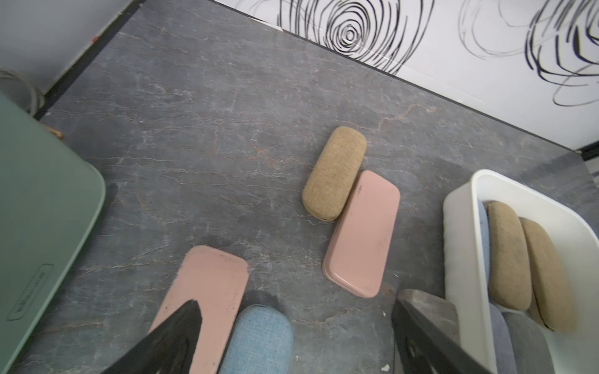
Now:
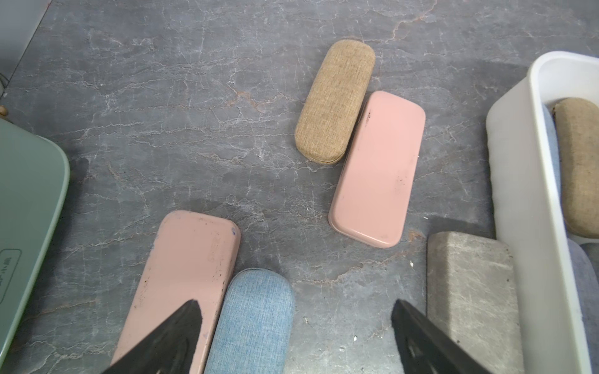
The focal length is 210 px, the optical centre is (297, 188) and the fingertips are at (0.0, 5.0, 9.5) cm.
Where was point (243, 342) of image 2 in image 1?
[249, 372]
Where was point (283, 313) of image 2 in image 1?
[284, 348]
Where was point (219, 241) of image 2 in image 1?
[235, 277]
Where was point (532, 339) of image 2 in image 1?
out of view
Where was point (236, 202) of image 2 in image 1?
[246, 242]
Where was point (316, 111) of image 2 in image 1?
[322, 178]
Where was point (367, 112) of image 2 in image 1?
[359, 186]
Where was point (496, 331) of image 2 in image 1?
out of view
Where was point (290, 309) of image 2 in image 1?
[290, 345]
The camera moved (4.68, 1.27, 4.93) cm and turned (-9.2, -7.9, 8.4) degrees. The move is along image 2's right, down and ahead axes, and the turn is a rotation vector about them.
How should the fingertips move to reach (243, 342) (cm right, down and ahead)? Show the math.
Match in image 1: (249, 372)
Lens distortion: small
Without the rotation = (249, 372) rotated by (9.2, 7.9, -8.4) degrees = (304, 320)
Shift in x = 304 − 243 = 61 px
Pixels from centre = 304 − 297 = 7 px
Depth = (focal length × move right − pixels from centre × move ahead) / shift = (210 × 4.68 − 7 × 4.93) / 61 = (982.8 − 34.51) / 61 = 948.29 / 61 = 15.5 cm
Right of the camera ≈ -4.0 cm
Down from the camera ≈ 10.7 cm
Offset = (right, down, depth) − fingertips = (-4.0, 10.7, 15.5) − (0.0, 5.0, 9.5) = (-4.0, 5.7, 6.0) cm
Would the fingertips close on that exact spot? no
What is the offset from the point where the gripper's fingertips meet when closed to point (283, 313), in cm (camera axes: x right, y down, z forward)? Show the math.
Match in image 1: (284, 348)
Lens distortion: small
Without the rotation = (284, 348) rotated by (9.2, 7.9, -8.4) degrees = (332, 299)
Shift in x = 332 − 283 = 49 px
Pixels from centre = 332 − 297 = 35 px
Depth = (focal length × move right − pixels from centre × move ahead) / shift = (210 × 4.68 − 35 × 4.93) / 49 = (982.8 − 172.55) / 49 = 810.25 / 49 = 16.5 cm
Right of the camera ≈ -1.1 cm
Down from the camera ≈ 9.2 cm
Offset = (right, down, depth) − fingertips = (-1.1, 9.2, 16.5) − (0.0, 5.0, 9.5) = (-1.1, 4.2, 7.0) cm
Would the fingertips close on that exact spot? no
